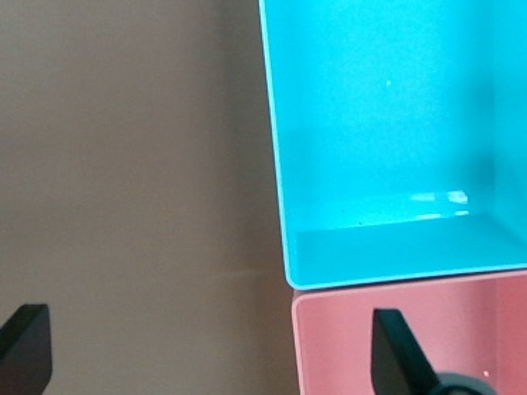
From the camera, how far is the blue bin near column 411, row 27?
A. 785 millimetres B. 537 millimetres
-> B.
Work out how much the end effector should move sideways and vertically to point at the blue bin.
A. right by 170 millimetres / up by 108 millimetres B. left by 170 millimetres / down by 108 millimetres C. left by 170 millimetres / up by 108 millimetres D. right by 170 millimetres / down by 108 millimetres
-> A.
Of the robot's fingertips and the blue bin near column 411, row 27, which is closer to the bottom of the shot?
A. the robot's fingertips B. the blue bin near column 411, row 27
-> A.
